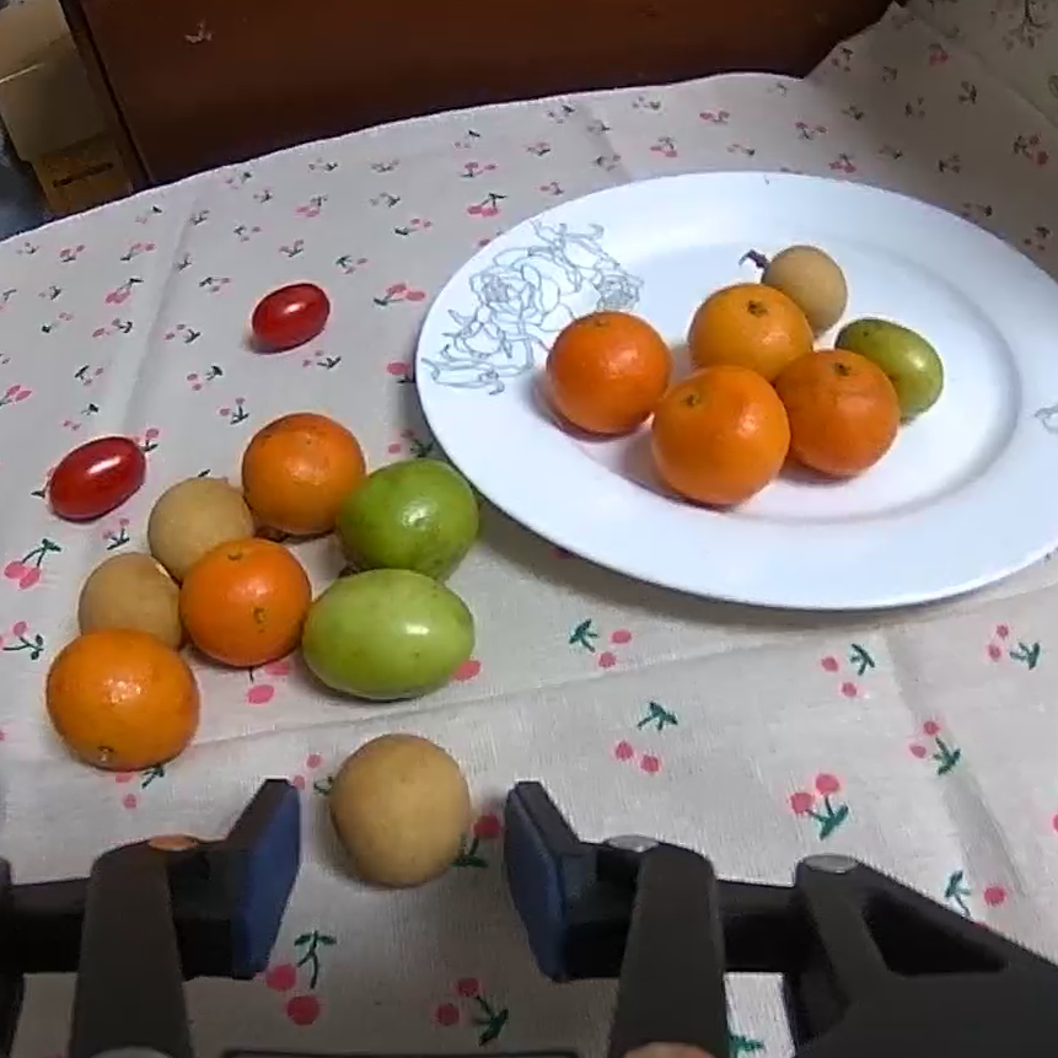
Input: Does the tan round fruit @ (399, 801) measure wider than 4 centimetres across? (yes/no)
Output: No.
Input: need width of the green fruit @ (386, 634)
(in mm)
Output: About 36 millimetres.
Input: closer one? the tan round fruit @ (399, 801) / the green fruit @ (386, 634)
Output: The tan round fruit.
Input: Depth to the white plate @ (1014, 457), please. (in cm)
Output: About 19 centimetres.
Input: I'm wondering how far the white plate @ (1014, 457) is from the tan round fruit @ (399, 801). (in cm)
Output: About 17 centimetres.
